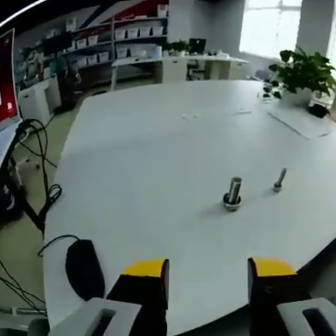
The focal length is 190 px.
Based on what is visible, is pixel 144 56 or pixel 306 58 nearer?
pixel 306 58

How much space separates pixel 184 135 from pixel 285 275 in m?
0.519

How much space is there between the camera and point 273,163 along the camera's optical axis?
429mm

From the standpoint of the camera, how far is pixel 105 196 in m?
0.387

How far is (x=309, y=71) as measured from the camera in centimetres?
67.4

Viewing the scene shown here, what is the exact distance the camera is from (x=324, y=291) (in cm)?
16.5

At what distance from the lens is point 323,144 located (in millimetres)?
510

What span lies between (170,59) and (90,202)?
293.5 cm

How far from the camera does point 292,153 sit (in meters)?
0.465

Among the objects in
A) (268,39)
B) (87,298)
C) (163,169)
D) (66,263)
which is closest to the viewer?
(87,298)

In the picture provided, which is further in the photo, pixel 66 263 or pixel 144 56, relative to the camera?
pixel 144 56

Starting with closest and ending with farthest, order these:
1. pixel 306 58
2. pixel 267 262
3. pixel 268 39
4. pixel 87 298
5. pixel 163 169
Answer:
1. pixel 267 262
2. pixel 87 298
3. pixel 163 169
4. pixel 306 58
5. pixel 268 39

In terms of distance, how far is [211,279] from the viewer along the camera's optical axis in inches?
9.25

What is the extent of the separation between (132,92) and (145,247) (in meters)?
0.901

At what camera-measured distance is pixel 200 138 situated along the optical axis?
54.0cm

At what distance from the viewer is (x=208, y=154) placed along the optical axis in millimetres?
477

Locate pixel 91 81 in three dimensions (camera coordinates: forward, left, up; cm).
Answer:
(462.7, 231.8, 248.2)

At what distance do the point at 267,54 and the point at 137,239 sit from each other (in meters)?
3.868

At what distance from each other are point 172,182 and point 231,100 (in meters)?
0.636

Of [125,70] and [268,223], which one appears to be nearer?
[268,223]

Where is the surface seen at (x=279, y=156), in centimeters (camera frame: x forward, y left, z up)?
(45.5, -31.3, 3.7)

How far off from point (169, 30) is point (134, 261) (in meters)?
5.502

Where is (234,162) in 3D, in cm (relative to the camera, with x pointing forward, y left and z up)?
(44.5, -16.5, 1.5)
